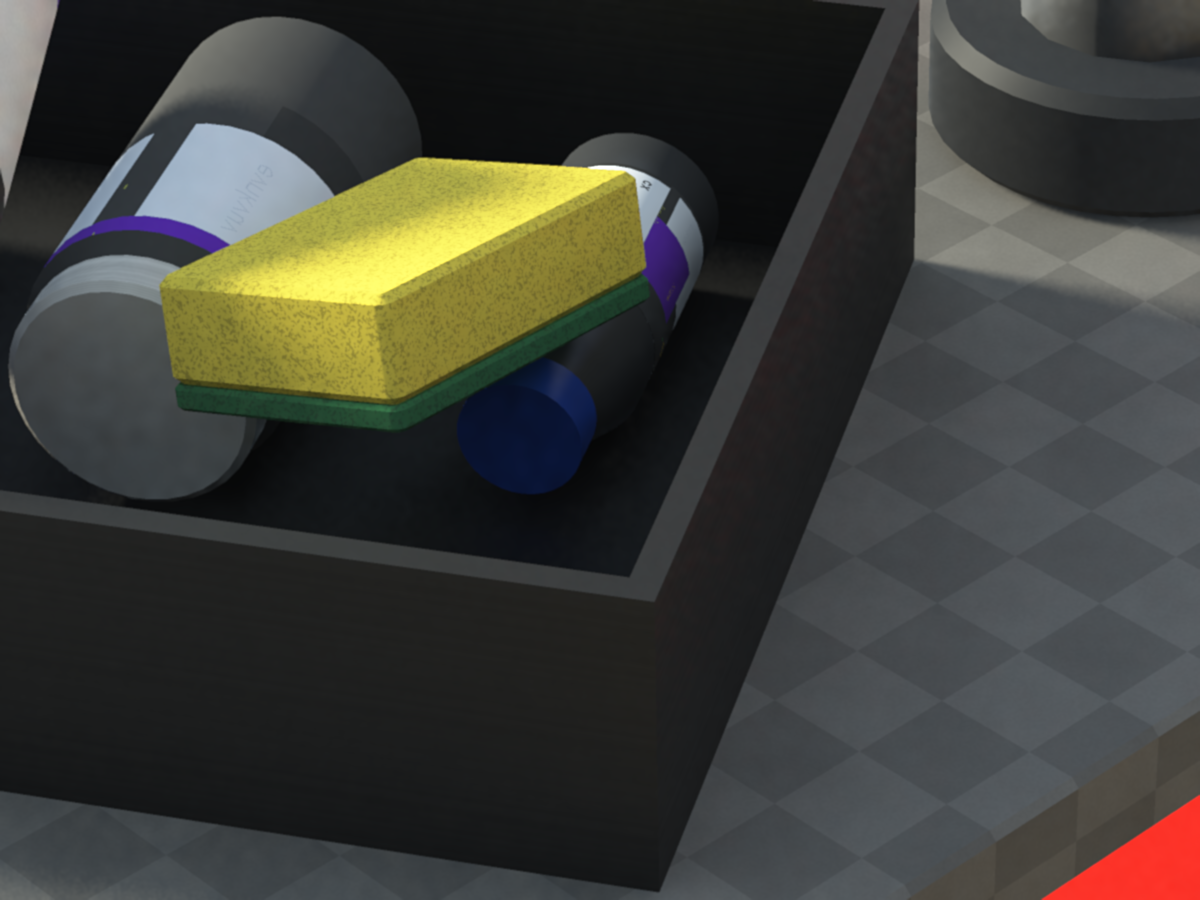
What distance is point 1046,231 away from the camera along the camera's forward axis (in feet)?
3.938

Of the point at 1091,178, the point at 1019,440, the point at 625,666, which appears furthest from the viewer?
the point at 1091,178

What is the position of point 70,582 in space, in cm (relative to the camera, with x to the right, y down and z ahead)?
(-11.0, 2.8, 97.8)

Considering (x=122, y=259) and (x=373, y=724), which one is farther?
(x=122, y=259)

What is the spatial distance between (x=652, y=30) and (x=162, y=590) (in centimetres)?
25.6

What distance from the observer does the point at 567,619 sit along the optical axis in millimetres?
949

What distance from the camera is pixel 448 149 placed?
3.939 ft

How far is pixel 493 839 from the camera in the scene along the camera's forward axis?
987mm

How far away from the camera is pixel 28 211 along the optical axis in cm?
121.3

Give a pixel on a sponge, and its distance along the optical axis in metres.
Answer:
(405, 293), 1.001 metres

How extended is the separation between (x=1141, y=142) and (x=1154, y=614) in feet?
0.564

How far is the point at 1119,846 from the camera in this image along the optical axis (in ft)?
3.392

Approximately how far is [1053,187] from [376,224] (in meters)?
0.226

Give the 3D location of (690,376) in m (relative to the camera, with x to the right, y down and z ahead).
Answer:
(0.022, -0.018, 1.142)

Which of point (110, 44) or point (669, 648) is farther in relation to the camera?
point (110, 44)

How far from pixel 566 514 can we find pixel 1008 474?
106mm

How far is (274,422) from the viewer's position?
3.597 feet

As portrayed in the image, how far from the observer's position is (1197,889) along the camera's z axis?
1824mm
